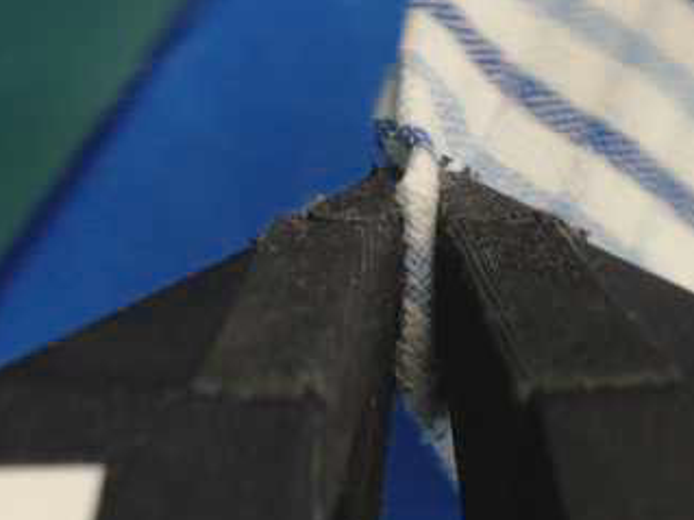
line length the surface at <227, 220> to the surface at <116, 223> - 1.9cm
camera range to the surface at <525, 29> - 20.9cm
real distance the surface at <525, 29> to the surface at <631, 59> - 1.8cm
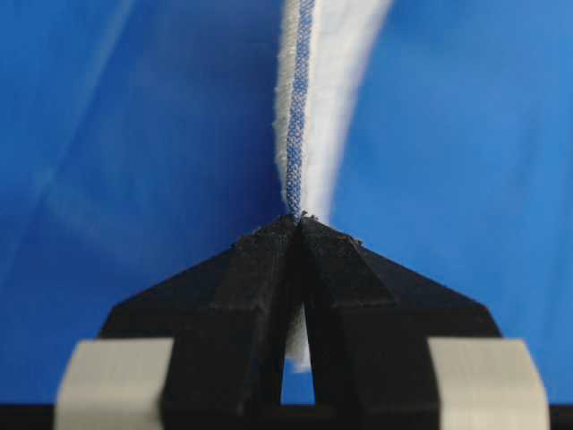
line length the surface at <483, 172> to the surface at <523, 34> - 10.0cm
camera range to the surface at <95, 85> - 33.0cm
real distance the surface at <544, 168> to the surface at <14, 304> - 30.9cm
